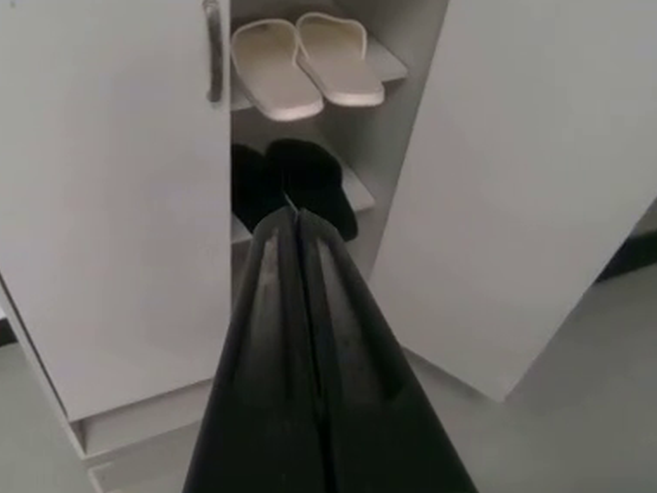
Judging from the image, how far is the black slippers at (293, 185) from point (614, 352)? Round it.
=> About 84 centimeters.
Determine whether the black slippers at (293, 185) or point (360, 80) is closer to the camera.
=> Point (360, 80).
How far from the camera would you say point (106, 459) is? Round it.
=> About 96 centimeters.
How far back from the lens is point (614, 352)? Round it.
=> About 129 centimeters.
